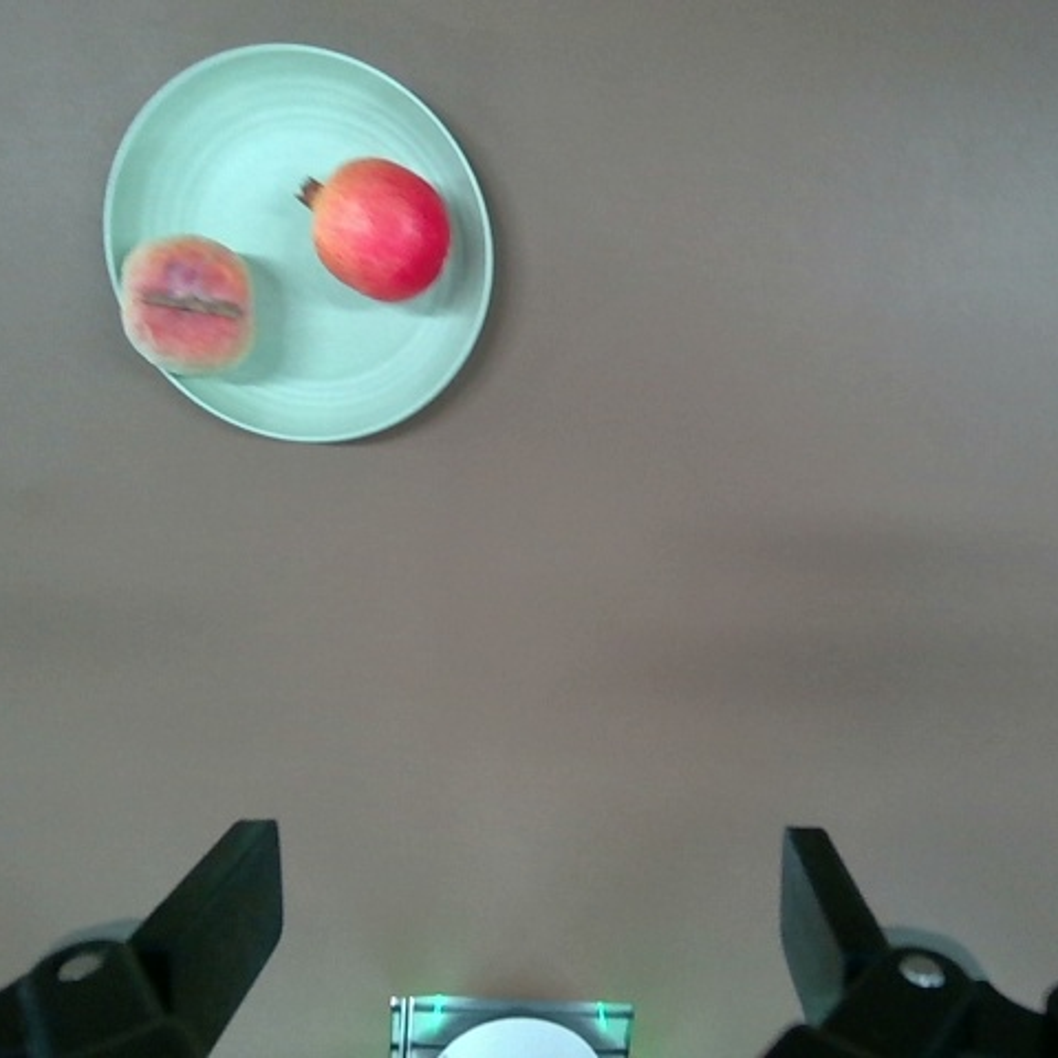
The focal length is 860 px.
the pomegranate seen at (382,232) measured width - 3.0 in
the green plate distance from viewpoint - 20.0 in
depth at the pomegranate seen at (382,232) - 18.1 in
